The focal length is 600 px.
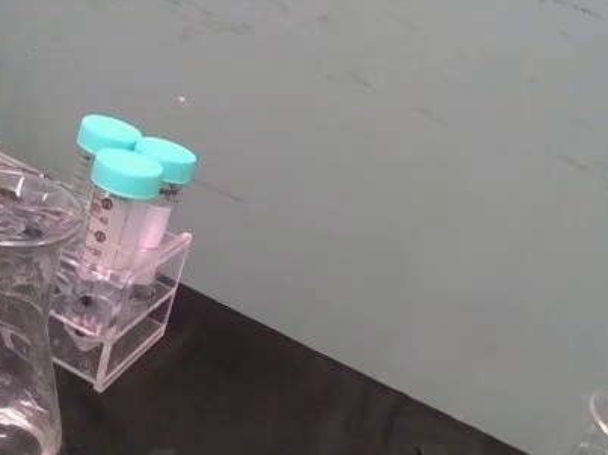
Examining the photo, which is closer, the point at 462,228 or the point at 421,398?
the point at 462,228

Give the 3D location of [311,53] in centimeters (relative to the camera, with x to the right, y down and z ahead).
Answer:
(0.7, -18.6, 64.7)

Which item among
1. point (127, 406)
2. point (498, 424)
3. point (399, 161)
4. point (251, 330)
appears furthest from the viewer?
point (498, 424)

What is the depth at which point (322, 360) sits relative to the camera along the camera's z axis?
41.4 centimetres

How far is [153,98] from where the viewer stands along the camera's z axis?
2.329 feet

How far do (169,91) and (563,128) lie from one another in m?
0.43

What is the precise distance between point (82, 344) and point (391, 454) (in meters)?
0.20

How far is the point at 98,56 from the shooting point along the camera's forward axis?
713mm

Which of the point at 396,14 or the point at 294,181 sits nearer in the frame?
the point at 396,14

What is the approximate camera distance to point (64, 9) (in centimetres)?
70.7

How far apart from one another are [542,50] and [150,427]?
500mm

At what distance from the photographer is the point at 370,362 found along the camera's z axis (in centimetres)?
73.9

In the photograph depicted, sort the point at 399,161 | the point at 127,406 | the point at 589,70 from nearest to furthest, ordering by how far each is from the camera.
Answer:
the point at 127,406 < the point at 589,70 < the point at 399,161

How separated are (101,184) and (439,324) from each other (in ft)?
1.67

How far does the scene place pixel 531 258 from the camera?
65.2cm

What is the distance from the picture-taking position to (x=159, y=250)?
324 millimetres

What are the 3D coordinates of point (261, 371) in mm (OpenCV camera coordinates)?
(-28, 94, 384)

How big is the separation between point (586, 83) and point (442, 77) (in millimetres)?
131

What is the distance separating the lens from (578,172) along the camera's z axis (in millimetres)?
615

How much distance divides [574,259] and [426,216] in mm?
157

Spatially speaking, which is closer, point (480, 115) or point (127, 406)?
point (127, 406)

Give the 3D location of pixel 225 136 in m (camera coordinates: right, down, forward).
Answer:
(-0.093, -0.107, 0.700)

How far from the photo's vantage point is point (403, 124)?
25.36 inches
